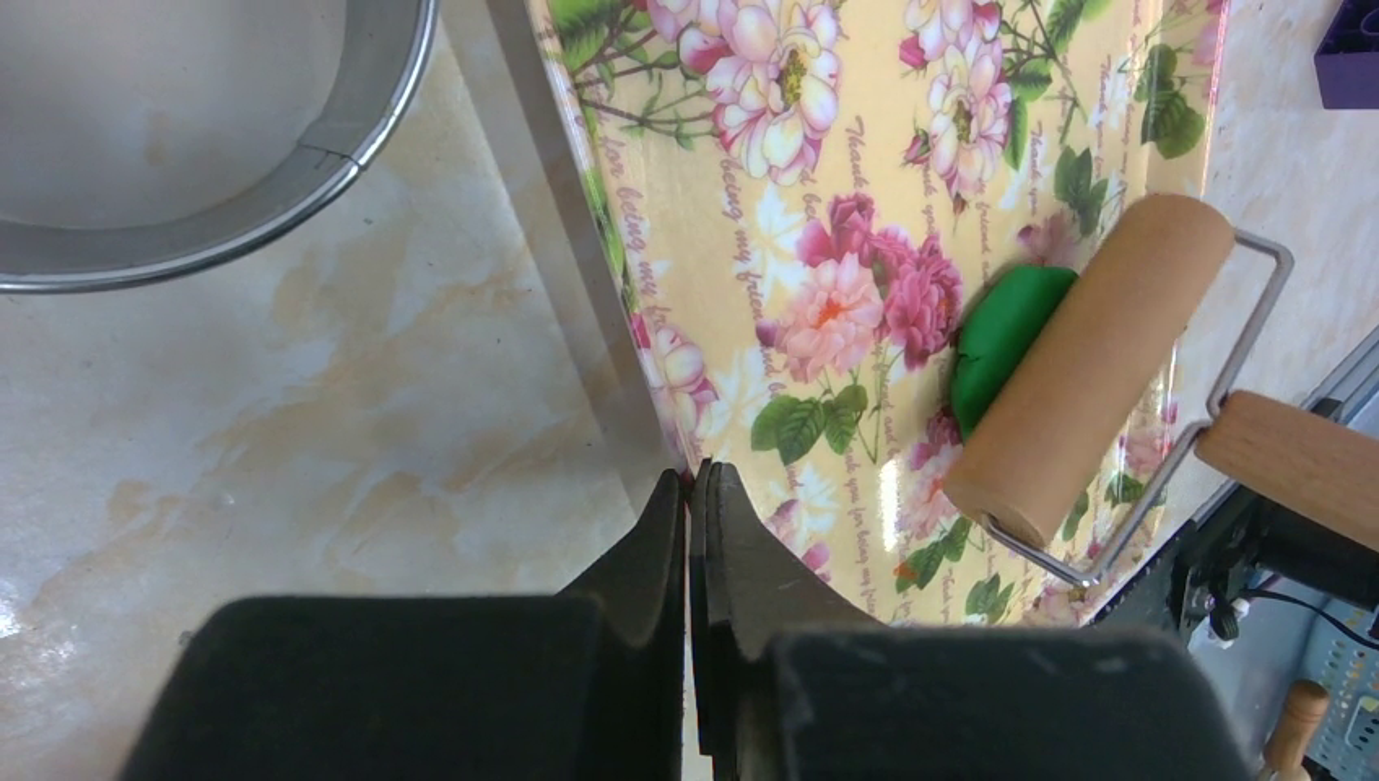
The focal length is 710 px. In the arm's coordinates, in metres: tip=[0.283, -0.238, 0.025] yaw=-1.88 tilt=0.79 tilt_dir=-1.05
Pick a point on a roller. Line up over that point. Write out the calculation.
Roller: pixel (1022, 472)
Where the gripper would land: (671, 462)
Offset right in the picture ≈ 0.082 m
Offset up in the picture ≈ -0.010 m
Picture right, in the arm's axes = (cos(yaw), sin(yaw)) = (cos(-1.88), sin(-1.88)) = (-0.304, -0.953)
Picture up, in the arm's axes = (-sin(yaw), cos(yaw)) = (0.953, -0.304)
Move = offset right * picture right + offset up * picture up = 0.082 * (-0.304, -0.953) + (-0.010) * (0.953, -0.304) = (-0.034, -0.075) m
Goal = tip + move = (0.283, -0.238) + (-0.034, -0.075) = (0.249, -0.313) m
Distance to move = sqrt((-0.034)^2 + (-0.075)^2) = 0.082 m
Lined up already (within 0.02 m)? 0.082 >= 0.02, so no
